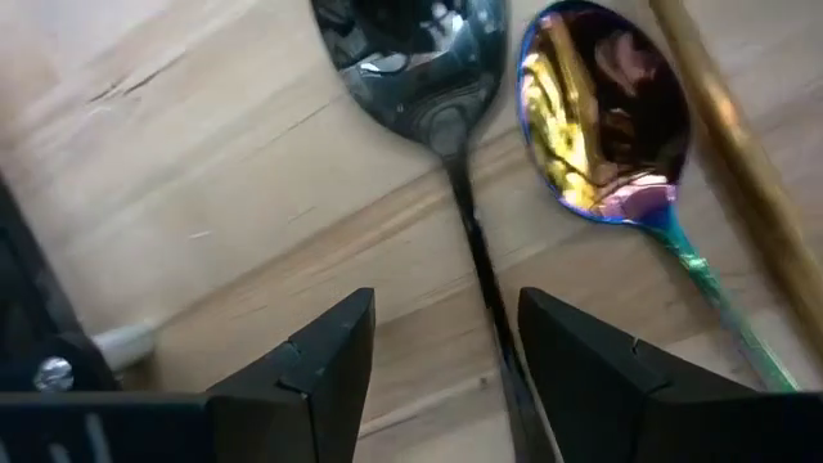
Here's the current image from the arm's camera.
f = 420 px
The black spoon at (x=412, y=52) is where the iridescent pink-purple spoon at (x=598, y=116) has to end up. Which way does it move, left or right?
a. right b. left
b. left
Could the fingertips reach the gold handle at (x=733, y=142) only by traveling more than 40 mm in a straight line?
a. Yes b. No
a. Yes
Judging by the image, which way, down or up, should the black spoon at (x=412, y=52) go to reach the gold handle at (x=733, y=142)?
a. up b. down
b. down
